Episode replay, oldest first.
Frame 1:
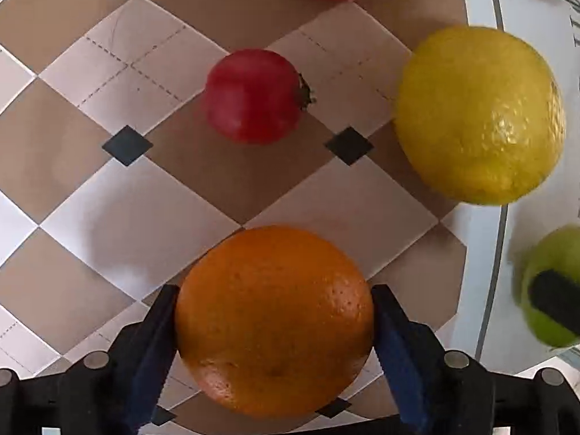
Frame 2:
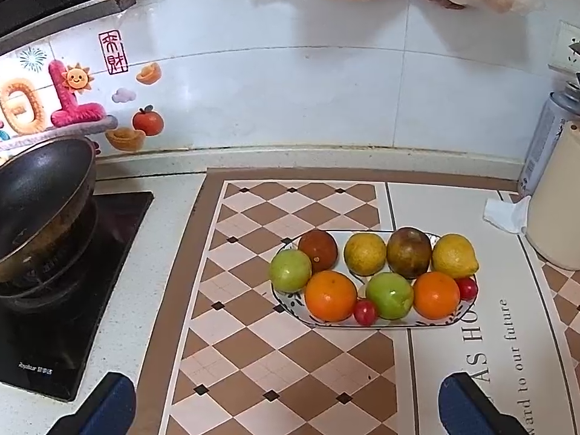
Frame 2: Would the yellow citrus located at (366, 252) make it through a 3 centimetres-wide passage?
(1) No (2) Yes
1
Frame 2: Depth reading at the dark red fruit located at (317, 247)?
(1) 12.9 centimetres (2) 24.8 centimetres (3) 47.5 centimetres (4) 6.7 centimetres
3
